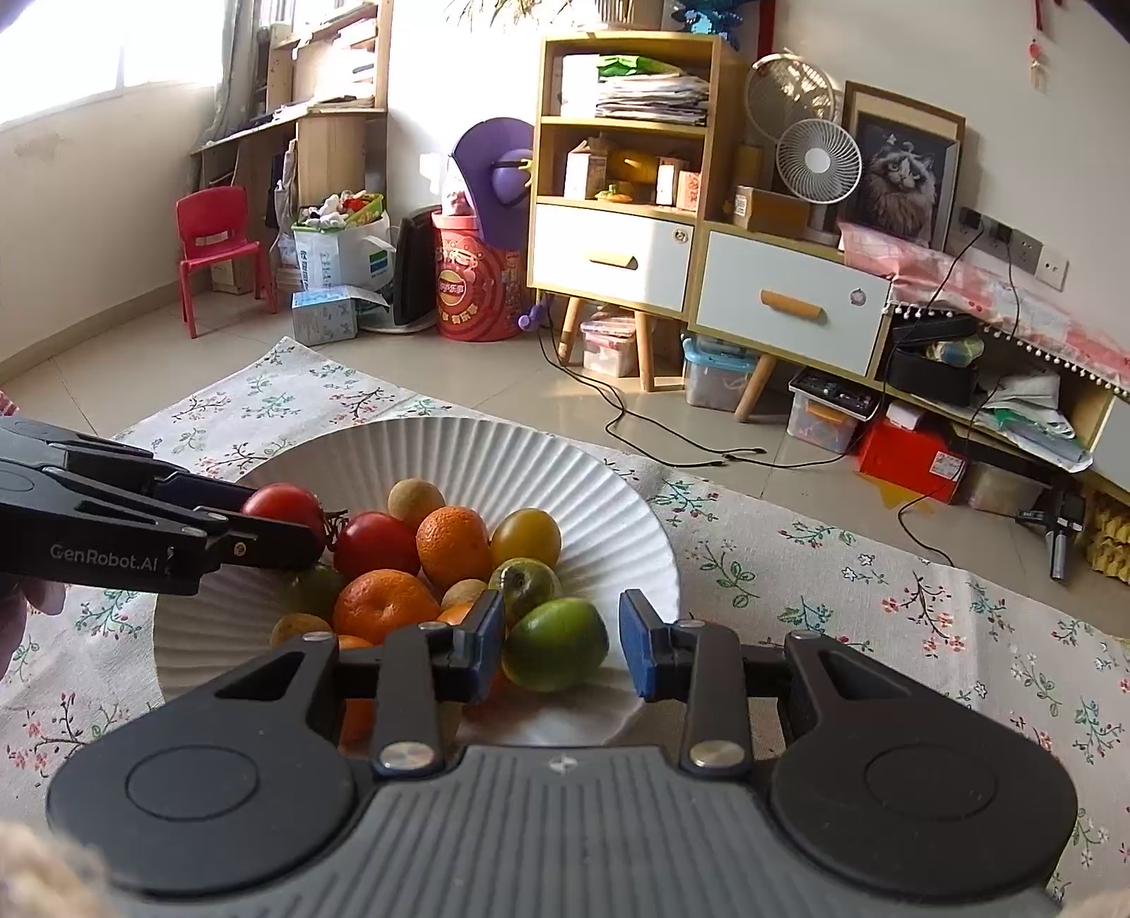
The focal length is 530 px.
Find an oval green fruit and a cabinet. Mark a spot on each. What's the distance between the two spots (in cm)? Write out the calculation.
Oval green fruit: at (556, 643), depth ≈ 15.6 cm
Cabinet: at (636, 234), depth ≈ 98.2 cm
Gap across the image ≈ 57.3 cm
Depth gap = 98.2 - 15.6 = 82.6 cm
Distance = √(gap across the image² + depth gap²) = √(57.3² + 82.6²) = 100.5 cm
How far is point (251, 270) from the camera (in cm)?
180.2
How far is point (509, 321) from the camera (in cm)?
137.7
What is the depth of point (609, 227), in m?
1.001
